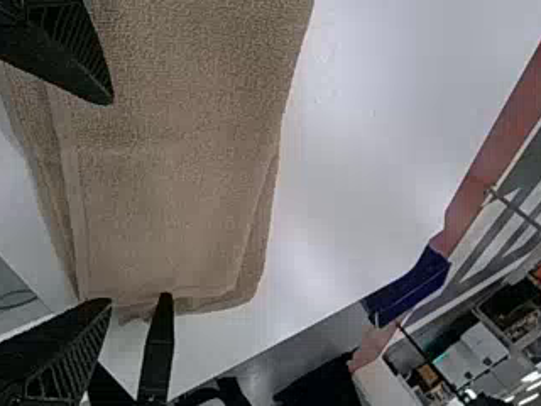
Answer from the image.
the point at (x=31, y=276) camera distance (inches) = 11.9
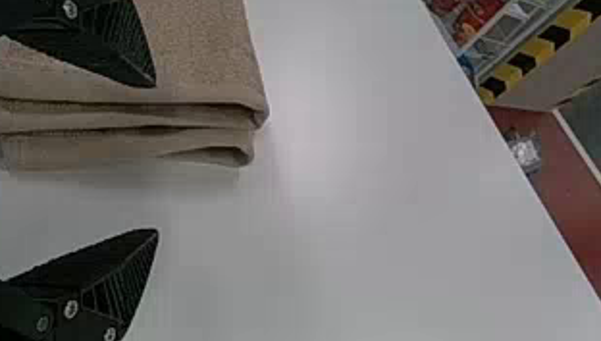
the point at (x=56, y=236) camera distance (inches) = 8.7
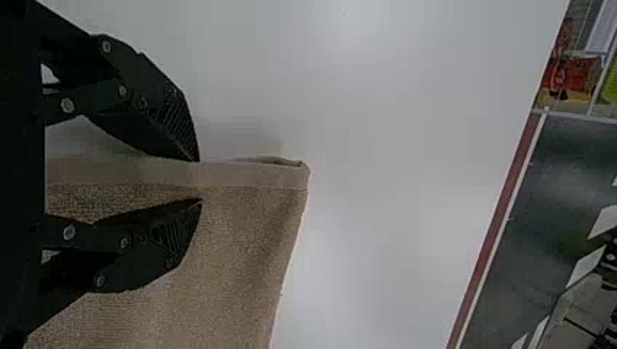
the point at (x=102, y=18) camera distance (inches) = 5.9
